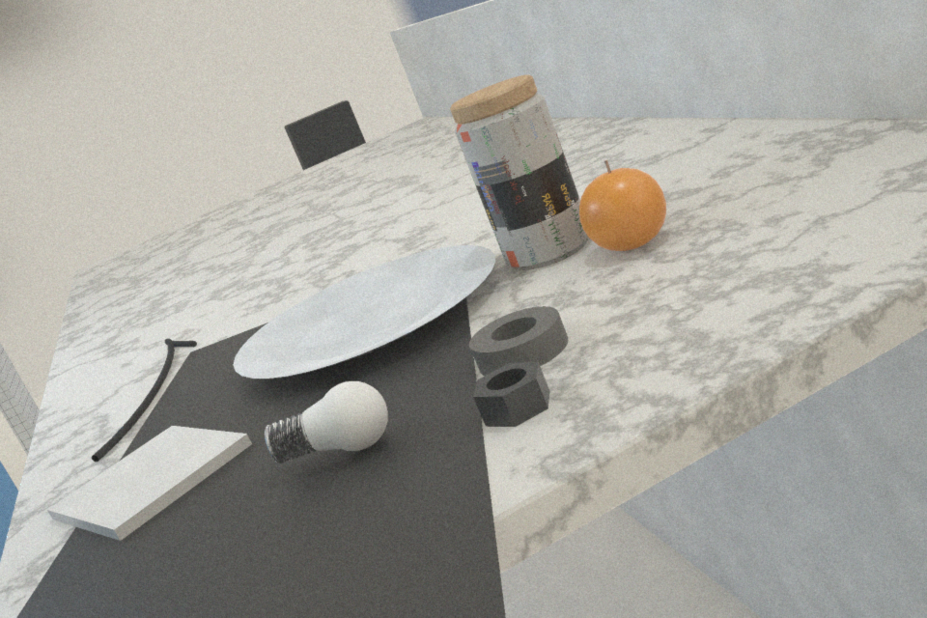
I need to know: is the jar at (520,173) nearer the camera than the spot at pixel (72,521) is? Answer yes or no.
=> No
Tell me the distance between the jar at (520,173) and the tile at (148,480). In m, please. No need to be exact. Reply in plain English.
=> About 0.36 meters.
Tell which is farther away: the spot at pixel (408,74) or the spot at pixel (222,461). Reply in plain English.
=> That would be the spot at pixel (408,74).
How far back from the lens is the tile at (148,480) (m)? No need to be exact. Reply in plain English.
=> It's about 0.66 meters away.
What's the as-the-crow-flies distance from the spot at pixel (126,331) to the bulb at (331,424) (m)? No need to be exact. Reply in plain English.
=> roughly 0.69 meters
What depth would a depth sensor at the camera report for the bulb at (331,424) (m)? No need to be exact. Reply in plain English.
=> That's 0.57 meters.
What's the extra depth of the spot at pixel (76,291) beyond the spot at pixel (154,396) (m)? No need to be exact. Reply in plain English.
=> The spot at pixel (76,291) is 0.76 meters farther back.
